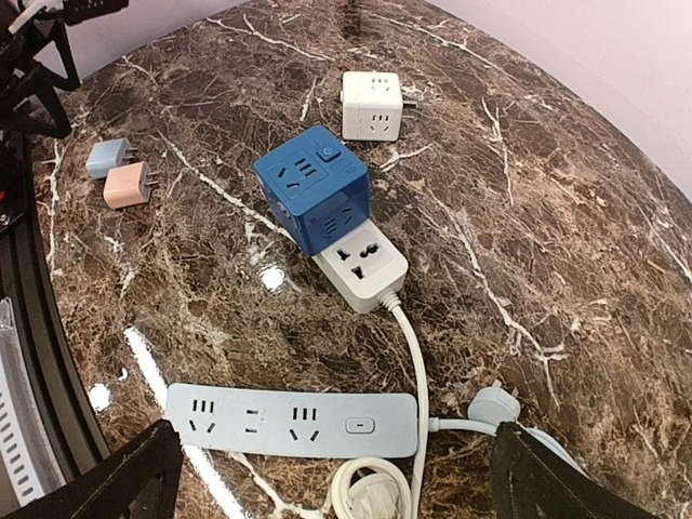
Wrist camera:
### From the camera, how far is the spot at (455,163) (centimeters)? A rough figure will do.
I'd say 36 cm.

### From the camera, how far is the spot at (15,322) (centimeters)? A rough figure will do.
I'd say 28 cm.

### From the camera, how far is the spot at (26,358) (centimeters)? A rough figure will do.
I'd say 26 cm.

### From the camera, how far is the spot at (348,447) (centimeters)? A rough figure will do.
I'd say 22 cm.

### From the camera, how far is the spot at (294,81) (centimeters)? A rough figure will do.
I'd say 43 cm.

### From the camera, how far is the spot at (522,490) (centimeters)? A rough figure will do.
I'd say 7 cm.

